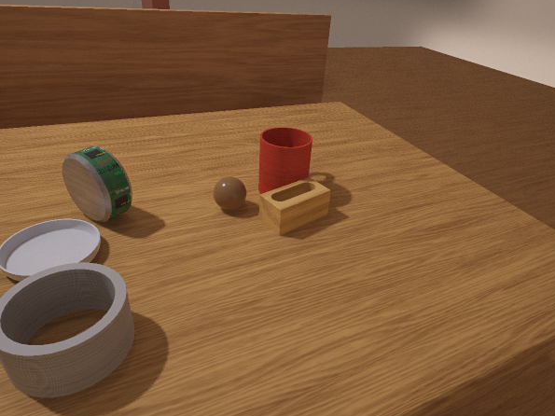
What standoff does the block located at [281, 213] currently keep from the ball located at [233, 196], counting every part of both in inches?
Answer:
1.0
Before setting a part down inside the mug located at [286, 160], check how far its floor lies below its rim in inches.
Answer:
3.1
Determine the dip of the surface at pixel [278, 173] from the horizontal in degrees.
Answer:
90
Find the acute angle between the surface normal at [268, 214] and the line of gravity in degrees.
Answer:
90
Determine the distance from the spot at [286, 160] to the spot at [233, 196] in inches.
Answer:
3.2
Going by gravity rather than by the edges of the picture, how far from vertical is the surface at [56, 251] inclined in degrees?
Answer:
90
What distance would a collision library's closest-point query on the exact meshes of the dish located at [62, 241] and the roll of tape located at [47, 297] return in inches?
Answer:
1.4
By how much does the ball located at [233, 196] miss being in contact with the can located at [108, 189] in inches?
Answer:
3.7
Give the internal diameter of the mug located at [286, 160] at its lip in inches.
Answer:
2.6
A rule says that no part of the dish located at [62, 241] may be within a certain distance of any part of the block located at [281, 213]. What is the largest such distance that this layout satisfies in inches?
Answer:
7.1
